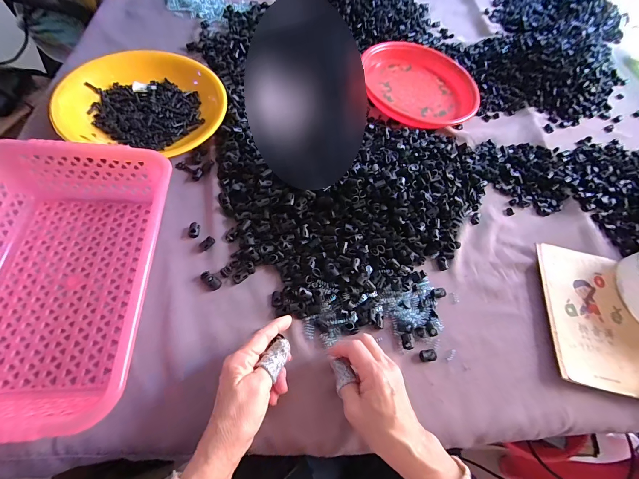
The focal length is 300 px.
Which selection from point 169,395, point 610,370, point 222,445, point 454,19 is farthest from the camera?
point 454,19

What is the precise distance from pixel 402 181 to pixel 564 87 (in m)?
0.527

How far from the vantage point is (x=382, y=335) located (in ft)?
1.266

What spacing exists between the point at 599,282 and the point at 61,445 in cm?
73.3

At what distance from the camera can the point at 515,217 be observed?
52.2 cm

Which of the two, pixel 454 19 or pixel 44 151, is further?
pixel 454 19

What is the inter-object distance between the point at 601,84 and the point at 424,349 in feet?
2.631

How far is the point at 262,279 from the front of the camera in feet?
1.307

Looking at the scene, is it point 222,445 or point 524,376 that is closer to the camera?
point 222,445

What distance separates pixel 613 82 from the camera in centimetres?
73.1

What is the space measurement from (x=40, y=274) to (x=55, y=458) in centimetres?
20.0

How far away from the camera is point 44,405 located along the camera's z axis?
275 mm

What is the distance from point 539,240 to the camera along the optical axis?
0.502m

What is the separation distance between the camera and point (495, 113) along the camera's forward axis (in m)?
0.648

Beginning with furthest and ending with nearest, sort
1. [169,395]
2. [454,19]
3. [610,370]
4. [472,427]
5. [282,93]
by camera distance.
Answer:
[454,19]
[282,93]
[610,370]
[472,427]
[169,395]

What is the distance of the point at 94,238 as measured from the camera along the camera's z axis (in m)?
0.385

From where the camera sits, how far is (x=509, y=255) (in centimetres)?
48.4

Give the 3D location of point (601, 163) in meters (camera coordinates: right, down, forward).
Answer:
(0.552, -0.149, 0.580)

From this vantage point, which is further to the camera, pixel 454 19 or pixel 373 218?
pixel 454 19

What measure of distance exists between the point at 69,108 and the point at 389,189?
19.19 inches

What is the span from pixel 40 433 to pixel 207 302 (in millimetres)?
176

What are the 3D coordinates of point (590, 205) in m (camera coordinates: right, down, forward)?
(0.493, -0.062, 0.539)

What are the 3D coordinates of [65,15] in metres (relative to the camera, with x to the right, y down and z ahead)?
(-0.647, -0.571, 0.753)
